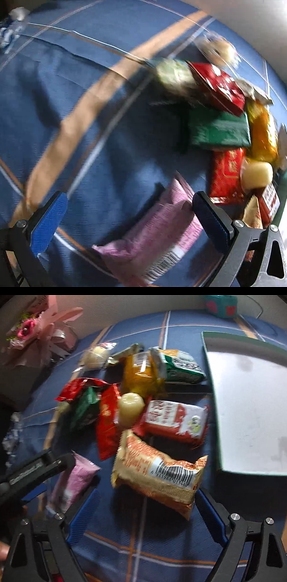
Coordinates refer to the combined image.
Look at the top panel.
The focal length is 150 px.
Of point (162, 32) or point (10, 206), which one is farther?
point (162, 32)

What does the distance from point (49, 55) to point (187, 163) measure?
23.4 centimetres

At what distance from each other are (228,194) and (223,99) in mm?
108

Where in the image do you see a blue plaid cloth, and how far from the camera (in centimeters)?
(119, 134), 14.6 centimeters

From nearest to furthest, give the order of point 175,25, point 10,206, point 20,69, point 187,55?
1. point 10,206
2. point 20,69
3. point 187,55
4. point 175,25

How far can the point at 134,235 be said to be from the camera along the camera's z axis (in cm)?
11.6

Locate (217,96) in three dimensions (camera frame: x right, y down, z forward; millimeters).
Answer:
(72, -45, 126)

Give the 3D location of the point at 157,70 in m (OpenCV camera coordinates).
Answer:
(0.017, -0.082, 0.152)

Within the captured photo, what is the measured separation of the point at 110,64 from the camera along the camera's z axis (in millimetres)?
165

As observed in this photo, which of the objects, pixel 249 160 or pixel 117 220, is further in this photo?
pixel 249 160

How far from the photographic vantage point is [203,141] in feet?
0.442

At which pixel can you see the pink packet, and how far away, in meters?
(154, 239), 0.105 meters

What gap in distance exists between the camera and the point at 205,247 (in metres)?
0.131

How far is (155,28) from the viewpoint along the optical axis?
20.6 centimetres

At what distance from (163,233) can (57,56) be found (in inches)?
9.64

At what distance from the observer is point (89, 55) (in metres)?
0.164

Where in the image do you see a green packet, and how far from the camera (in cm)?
[218,128], 13.6 cm

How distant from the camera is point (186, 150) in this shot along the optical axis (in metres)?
0.155

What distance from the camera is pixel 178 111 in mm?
165

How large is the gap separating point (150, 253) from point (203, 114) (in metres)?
0.139
